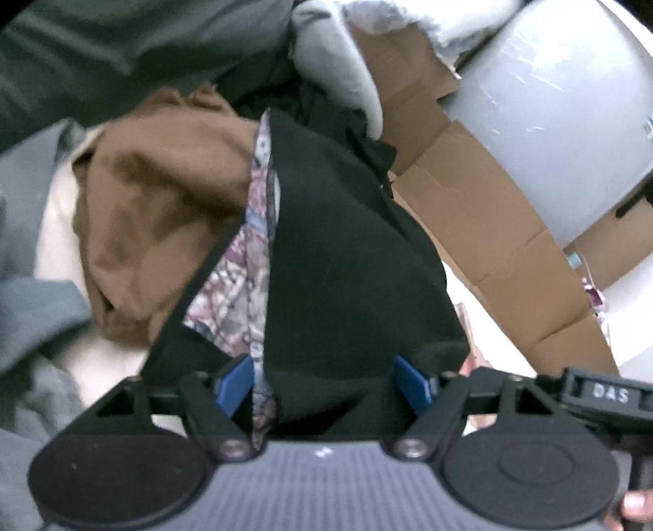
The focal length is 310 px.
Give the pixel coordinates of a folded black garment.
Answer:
(347, 262)

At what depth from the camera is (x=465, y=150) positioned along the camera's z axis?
1.777 feet

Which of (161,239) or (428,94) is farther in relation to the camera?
(428,94)

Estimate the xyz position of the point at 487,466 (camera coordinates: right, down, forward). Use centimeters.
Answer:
(3.3, 3.7, 4.6)

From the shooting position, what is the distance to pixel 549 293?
53.2 centimetres

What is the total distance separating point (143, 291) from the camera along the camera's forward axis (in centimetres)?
19.6

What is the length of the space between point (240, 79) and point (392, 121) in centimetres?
38.7

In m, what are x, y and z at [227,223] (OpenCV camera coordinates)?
(-0.082, -0.051, 0.239)

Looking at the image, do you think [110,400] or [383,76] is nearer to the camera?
[110,400]

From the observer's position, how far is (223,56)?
11.48 inches

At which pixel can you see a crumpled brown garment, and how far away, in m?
(155, 221), 0.210 m

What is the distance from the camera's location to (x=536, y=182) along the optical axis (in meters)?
0.50

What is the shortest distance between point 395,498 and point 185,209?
0.788 ft

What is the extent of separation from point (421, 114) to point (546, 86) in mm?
303

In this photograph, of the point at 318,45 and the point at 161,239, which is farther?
the point at 318,45

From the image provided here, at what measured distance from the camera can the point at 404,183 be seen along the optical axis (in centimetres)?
65.3

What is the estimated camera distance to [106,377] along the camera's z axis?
167mm

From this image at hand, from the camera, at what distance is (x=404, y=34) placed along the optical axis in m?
0.45

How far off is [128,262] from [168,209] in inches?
2.11
